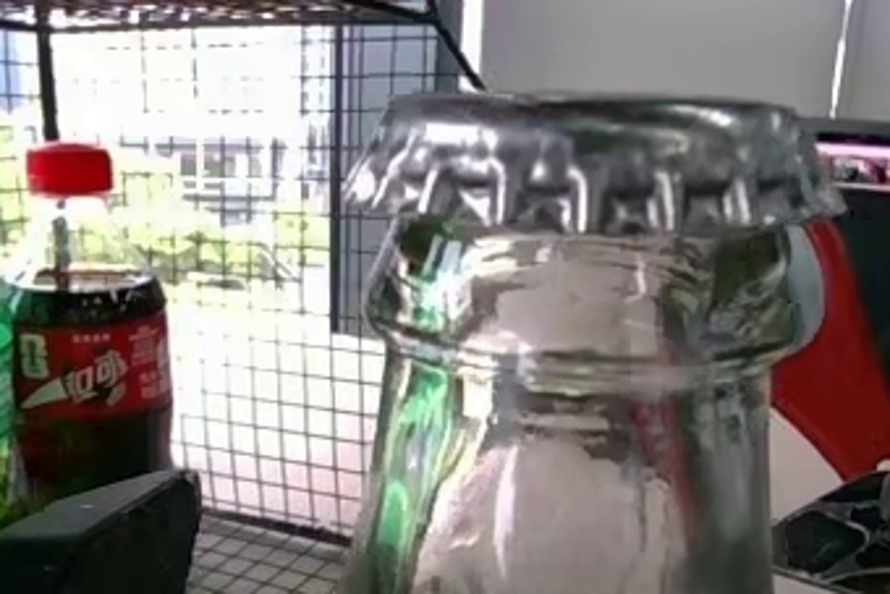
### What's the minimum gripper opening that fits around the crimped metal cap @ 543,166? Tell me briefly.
Close to 1.1 cm.

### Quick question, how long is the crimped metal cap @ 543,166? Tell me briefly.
Estimated 3.9 cm.

